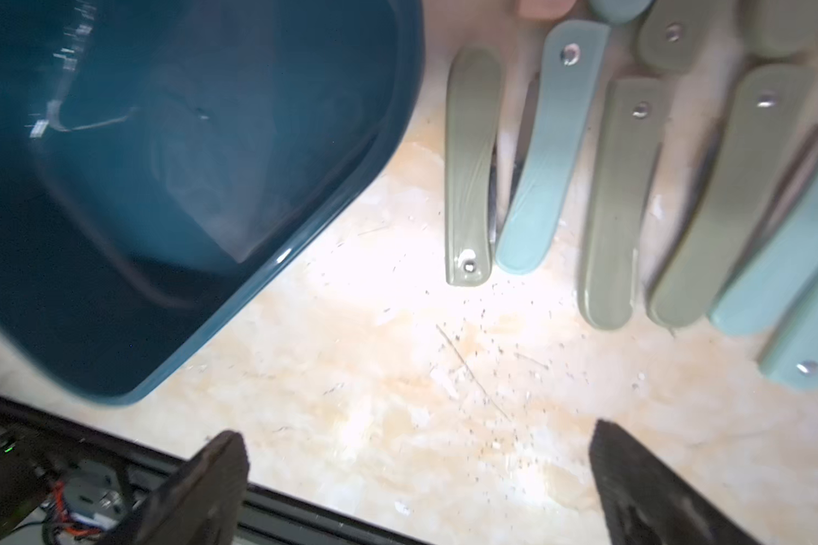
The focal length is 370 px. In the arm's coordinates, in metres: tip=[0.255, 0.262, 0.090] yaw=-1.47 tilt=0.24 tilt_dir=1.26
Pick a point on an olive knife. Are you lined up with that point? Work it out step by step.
Olive knife: pixel (466, 167)
Spot straight below the gripper: (467, 281)
Gap right in the image ≈ -0.003 m
Gap up in the image ≈ 0.054 m
Image right, in the arm's axes = (cos(yaw), sin(yaw)) = (cos(-1.47), sin(-1.47)) = (0.101, -0.995)
Image up, in the arm's axes = (-sin(yaw), cos(yaw)) = (0.995, 0.101)
Move = gap right × image right + gap up × image up = -0.003 × (0.101, -0.995) + 0.054 × (0.995, 0.101) = (0.053, 0.008) m
Goal = tip + move = (0.255, 0.262) + (0.053, 0.008) = (0.308, 0.270) m
Length of the move = √(0.053² + 0.008²) = 0.054 m
Lined up (within 0.02 m)? 0.054 ≥ 0.02, so no
